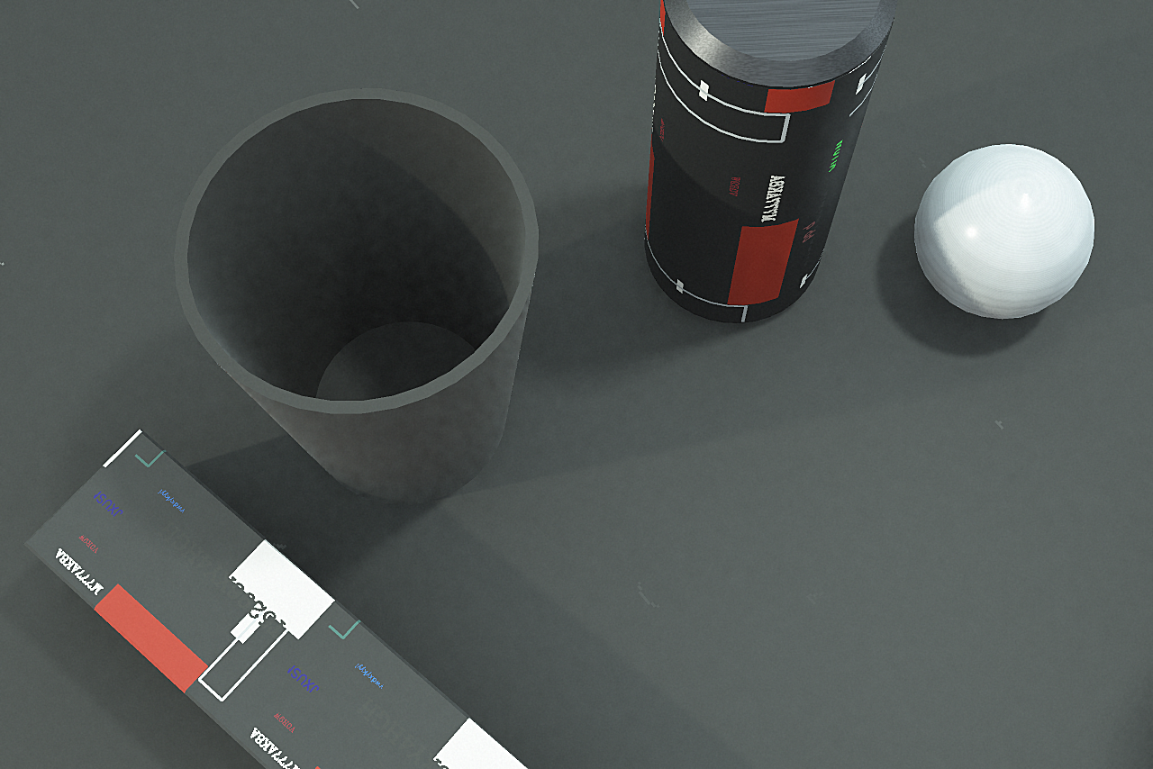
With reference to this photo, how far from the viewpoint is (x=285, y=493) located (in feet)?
1.45

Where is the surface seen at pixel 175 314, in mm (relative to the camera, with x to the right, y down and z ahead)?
(-120, -21, 465)

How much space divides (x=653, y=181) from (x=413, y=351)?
8.9cm

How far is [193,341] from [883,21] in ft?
0.74

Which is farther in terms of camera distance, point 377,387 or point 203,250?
point 377,387

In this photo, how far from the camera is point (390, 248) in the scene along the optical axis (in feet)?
1.40

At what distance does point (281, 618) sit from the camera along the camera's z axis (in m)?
0.39

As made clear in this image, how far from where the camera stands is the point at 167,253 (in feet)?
1.55

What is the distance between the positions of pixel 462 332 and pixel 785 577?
116mm

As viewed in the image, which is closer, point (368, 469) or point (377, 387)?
point (368, 469)

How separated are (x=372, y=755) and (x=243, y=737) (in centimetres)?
3.2

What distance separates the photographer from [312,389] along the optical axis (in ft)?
1.46

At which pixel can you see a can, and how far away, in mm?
[754,144], 364 mm

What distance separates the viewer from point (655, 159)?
16.09 inches

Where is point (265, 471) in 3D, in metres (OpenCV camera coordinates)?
(-0.089, 0.025, 0.446)

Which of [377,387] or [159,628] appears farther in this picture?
[377,387]

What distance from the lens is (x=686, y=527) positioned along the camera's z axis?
0.44 meters

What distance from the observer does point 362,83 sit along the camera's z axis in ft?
1.62
